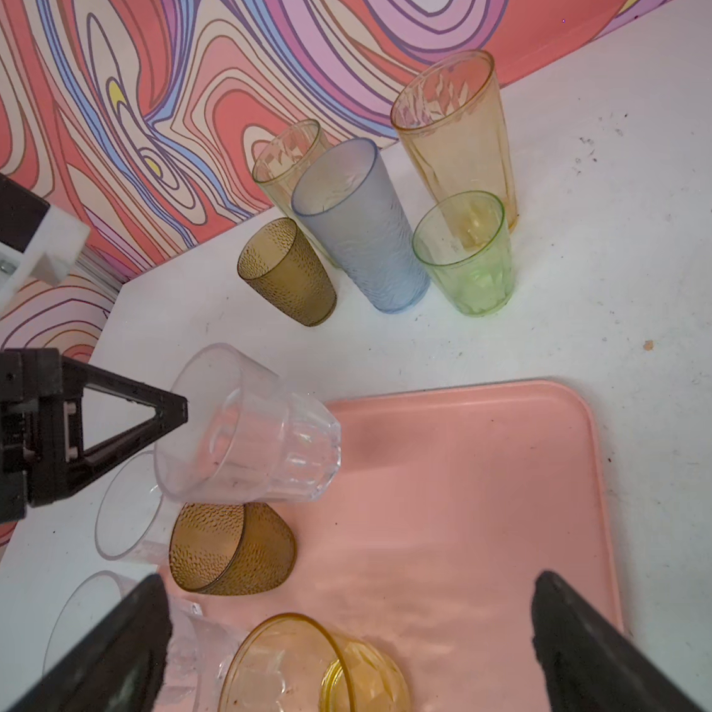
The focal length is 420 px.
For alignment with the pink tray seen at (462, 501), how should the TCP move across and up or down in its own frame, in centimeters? 8.8 centimeters to the right and 13.6 centimeters down
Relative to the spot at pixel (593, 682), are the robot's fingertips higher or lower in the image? higher
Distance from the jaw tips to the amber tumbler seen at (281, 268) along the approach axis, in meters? ~0.336 meters
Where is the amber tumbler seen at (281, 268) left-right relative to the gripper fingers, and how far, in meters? 0.054 meters to the left
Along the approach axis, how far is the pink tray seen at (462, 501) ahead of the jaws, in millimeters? ~163 millimeters
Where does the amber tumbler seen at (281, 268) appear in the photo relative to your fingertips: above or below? above
